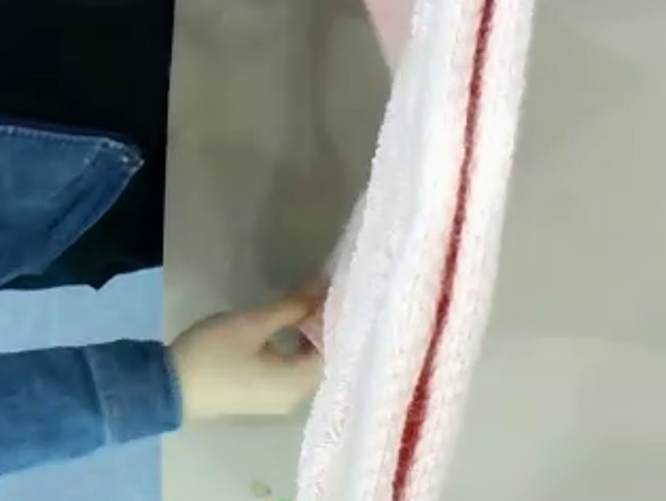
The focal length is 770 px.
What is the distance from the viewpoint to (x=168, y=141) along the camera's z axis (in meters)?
0.655

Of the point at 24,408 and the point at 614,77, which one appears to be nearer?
the point at 24,408

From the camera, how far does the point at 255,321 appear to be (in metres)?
0.556

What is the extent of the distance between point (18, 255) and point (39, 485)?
1560 millimetres

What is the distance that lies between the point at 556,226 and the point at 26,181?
0.375 m

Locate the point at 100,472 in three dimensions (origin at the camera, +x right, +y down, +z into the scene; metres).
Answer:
(-0.580, 0.541, 1.796)

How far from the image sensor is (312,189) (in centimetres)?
60.1

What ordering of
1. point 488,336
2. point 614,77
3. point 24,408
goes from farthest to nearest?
point 488,336 > point 614,77 > point 24,408

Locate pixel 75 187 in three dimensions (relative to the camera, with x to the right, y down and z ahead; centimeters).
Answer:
(-19.3, -5.0, 55.6)

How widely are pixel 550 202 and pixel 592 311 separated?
0.084 metres

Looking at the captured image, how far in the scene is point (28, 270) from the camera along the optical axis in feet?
1.961

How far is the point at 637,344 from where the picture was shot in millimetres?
528

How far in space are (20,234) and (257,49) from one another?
0.771 ft

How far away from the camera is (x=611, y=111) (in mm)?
520

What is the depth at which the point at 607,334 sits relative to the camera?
1.752 feet

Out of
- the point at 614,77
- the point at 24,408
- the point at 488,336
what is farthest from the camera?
the point at 488,336

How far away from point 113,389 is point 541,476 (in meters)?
0.326

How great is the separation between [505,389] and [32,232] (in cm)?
37.3

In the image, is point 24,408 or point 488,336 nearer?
point 24,408

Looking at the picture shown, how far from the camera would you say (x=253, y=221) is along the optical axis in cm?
62.1

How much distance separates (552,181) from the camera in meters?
0.539

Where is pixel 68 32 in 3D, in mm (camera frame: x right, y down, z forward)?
(-190, -162, 526)
